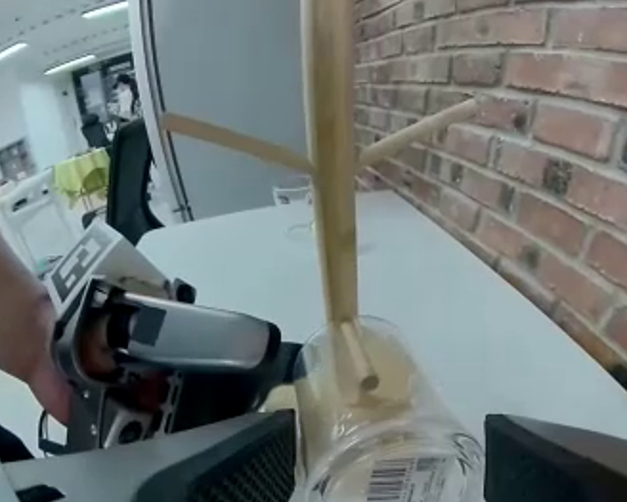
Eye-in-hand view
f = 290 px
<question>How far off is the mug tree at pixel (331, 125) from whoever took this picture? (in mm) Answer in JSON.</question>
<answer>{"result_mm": 114}</answer>
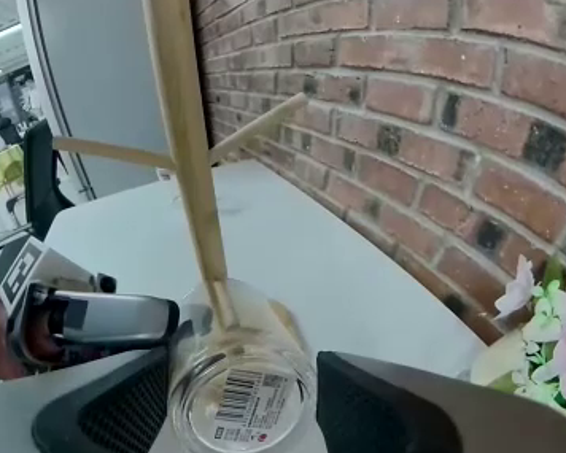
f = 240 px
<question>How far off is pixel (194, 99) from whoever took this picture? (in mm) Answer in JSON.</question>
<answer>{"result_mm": 105}</answer>
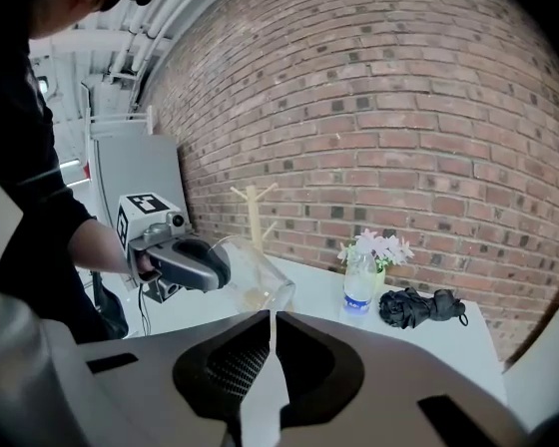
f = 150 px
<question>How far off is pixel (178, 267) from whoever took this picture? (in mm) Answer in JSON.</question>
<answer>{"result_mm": 135}</answer>
